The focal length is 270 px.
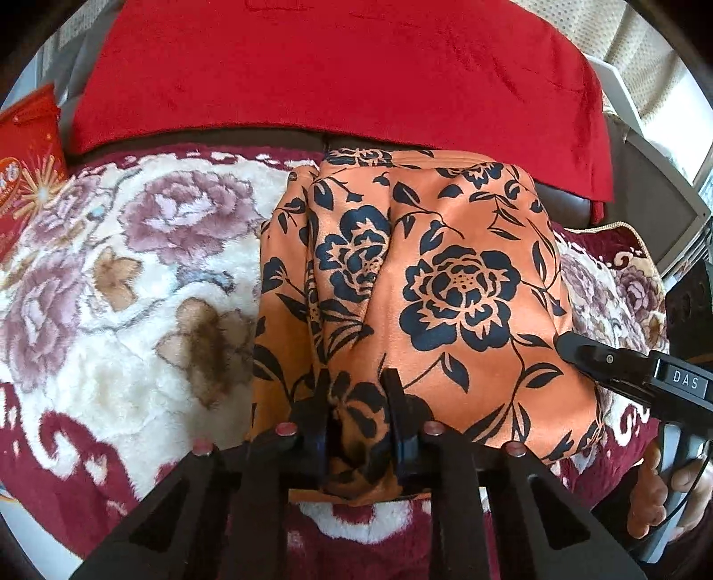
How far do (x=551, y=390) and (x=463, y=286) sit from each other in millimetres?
79

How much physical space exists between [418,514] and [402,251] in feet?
0.501

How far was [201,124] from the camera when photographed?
0.967 feet

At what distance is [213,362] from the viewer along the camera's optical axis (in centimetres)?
15.0

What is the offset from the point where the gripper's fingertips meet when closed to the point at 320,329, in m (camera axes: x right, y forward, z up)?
(-0.017, 0.006, 0.023)

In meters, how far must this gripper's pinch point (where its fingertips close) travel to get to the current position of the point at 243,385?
0.071

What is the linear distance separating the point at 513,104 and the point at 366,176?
1.461ft

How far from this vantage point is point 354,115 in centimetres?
33.9

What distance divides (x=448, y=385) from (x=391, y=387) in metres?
0.034

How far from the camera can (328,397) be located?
104 millimetres

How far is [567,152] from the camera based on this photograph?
0.391 meters

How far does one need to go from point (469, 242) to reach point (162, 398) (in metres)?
0.210

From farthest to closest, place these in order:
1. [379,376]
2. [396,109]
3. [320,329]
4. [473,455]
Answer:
1. [396,109]
2. [320,329]
3. [379,376]
4. [473,455]

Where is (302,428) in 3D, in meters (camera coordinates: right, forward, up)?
(-0.018, 0.083, -0.040)

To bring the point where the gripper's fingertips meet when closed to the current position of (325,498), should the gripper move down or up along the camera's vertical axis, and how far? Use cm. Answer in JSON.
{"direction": "down", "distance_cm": 5.0}

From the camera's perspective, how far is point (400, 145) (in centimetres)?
36.9

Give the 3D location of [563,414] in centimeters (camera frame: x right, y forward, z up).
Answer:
(11.4, 10.9, -5.9)

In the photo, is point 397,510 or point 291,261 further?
point 291,261

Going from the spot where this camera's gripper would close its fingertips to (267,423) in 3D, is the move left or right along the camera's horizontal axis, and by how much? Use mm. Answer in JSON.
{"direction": "left", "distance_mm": 41}

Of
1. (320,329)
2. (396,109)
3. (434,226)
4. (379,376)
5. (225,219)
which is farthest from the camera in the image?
(396,109)

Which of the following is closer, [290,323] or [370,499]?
[370,499]

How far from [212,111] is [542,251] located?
451 mm

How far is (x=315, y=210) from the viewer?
16.9 centimetres

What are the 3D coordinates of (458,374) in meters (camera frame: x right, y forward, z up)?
(0.050, 0.123, -0.033)

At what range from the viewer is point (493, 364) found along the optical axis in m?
0.127

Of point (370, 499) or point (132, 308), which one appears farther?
point (132, 308)

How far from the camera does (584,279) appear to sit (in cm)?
31.5
